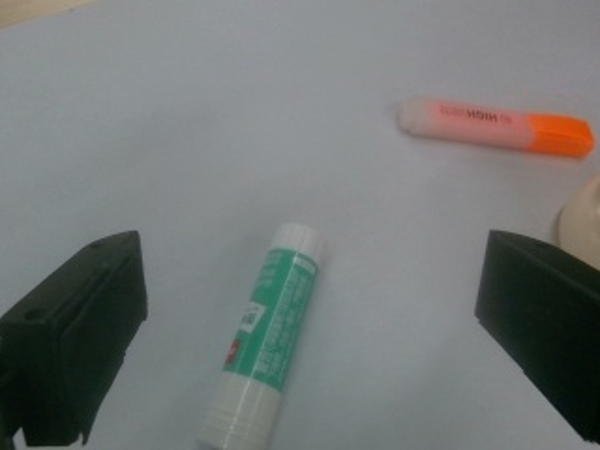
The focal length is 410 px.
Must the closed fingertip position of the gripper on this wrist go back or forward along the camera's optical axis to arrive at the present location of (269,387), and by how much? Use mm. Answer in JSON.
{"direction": "forward", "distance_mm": 42}

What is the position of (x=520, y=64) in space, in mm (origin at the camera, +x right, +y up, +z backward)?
(162, 118, -311)

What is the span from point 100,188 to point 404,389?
17.8cm

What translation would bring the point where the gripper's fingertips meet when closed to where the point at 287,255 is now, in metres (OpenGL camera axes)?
(-0.007, -0.006, -0.066)

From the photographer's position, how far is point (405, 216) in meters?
0.23

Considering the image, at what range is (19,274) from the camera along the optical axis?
7.06 inches

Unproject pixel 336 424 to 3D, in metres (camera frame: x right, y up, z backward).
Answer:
(0.015, -0.084, -0.171)

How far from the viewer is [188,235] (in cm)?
20.2

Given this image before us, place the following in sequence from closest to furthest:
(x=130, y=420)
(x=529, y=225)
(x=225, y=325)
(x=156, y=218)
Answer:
(x=130, y=420)
(x=225, y=325)
(x=156, y=218)
(x=529, y=225)

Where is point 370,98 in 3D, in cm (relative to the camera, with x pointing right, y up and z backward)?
(4.5, 8.3, -27.0)

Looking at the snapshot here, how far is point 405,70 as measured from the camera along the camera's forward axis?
0.29 metres

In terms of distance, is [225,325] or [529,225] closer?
[225,325]

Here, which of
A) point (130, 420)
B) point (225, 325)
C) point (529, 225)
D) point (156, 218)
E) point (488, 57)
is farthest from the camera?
point (488, 57)

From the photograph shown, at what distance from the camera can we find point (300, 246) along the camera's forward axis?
0.604ft

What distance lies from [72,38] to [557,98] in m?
0.34

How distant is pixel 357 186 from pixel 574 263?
6.16 inches

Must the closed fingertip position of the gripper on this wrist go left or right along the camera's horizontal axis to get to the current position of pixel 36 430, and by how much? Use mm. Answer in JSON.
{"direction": "left", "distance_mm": 43}

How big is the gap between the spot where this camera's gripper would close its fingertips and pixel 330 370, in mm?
90

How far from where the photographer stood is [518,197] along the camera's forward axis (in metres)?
0.25

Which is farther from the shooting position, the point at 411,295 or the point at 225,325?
the point at 411,295

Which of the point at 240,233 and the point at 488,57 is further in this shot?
the point at 488,57

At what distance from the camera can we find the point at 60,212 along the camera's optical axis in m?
0.20

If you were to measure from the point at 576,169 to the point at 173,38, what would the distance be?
27.5 centimetres

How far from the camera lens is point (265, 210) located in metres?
0.22

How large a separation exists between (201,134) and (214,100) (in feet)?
0.09

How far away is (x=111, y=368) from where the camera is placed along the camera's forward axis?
0.242ft

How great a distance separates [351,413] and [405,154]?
0.15m
